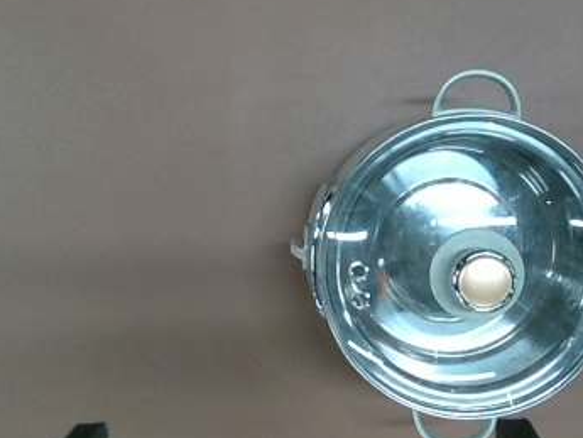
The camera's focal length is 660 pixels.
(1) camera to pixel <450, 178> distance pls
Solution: It's roughly 60 cm from the lens.
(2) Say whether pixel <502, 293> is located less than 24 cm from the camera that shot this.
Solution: no
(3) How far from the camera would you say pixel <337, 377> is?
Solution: Depth: 65 cm.
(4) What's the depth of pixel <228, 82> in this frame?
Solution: 63 cm.
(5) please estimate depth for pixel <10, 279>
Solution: Roughly 67 cm.
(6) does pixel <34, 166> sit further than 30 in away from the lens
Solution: no
